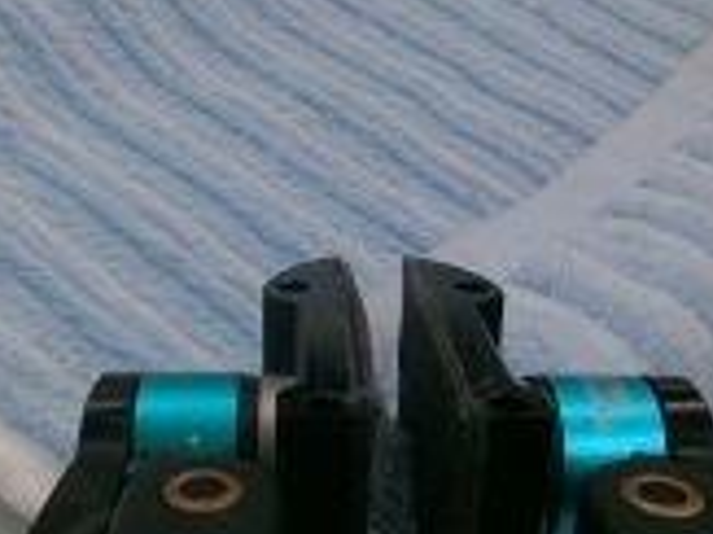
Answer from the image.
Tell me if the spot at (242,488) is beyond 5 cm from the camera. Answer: yep
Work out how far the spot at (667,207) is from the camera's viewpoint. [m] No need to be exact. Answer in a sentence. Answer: The spot at (667,207) has a depth from the camera of 0.19 m.
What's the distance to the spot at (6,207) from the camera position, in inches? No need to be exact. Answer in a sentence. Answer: The range from the camera to the spot at (6,207) is 7 in.
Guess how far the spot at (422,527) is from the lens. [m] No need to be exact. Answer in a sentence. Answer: In this image, the depth of the spot at (422,527) is roughly 0.09 m.
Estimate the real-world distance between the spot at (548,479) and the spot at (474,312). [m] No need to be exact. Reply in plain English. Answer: Straight-line distance, the spot at (548,479) to the spot at (474,312): 0.02 m.
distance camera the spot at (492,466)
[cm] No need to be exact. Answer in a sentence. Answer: The z-distance from the camera to the spot at (492,466) is 8 cm.
